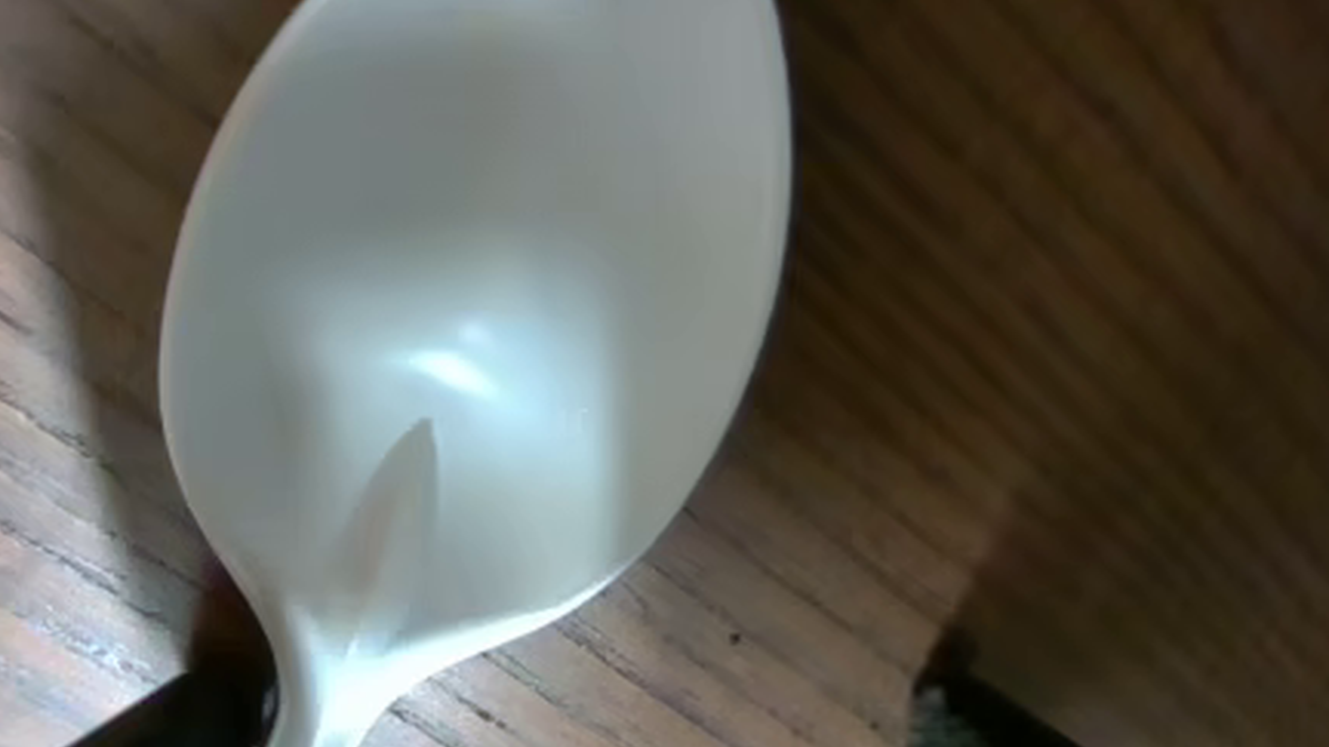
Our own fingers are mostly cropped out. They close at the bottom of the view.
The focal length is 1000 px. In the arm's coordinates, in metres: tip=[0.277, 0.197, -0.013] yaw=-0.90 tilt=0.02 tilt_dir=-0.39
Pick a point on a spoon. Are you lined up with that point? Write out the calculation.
Spoon: pixel (478, 259)
Going straight down, the gripper lands at: (555, 720)
Error right in the picture ≈ -0.006 m
Error up in the picture ≈ 0.048 m
Picture right, in the arm's axes = (cos(yaw), sin(yaw)) = (cos(-0.90), sin(-0.90)) = (0.622, -0.783)
Picture up, in the arm's axes = (-sin(yaw), cos(yaw)) = (0.783, 0.622)
Move = error right × picture right + error up × picture up = -0.006 × (0.622, -0.783) + 0.048 × (0.783, 0.622) = (0.034, 0.035) m
Target = tip + move = (0.277, 0.197) + (0.034, 0.035) = (0.311, 0.232) m
Length of the move = √(0.034² + 0.035²) = 0.049 m
Lined up (within 0.02 m)? 0.049 ≥ 0.02, so no
